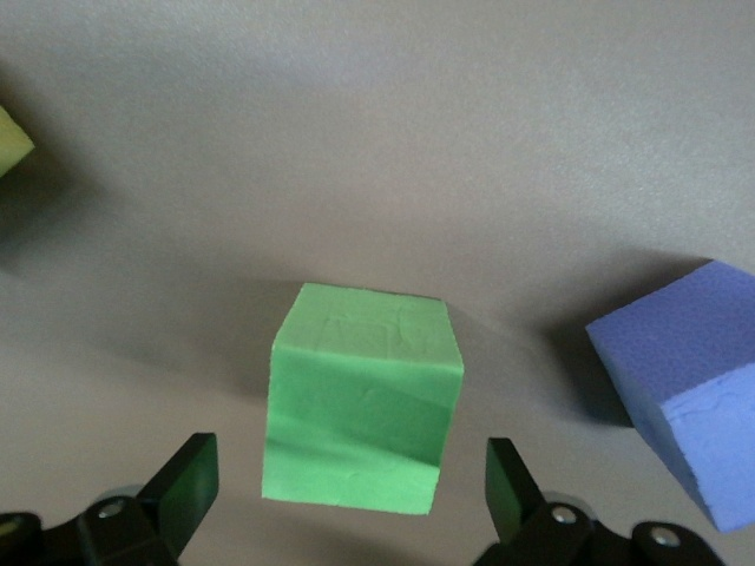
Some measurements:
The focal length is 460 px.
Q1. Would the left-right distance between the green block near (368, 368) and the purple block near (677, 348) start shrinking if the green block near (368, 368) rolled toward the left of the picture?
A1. No

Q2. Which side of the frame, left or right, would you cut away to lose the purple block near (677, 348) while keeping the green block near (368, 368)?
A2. Right

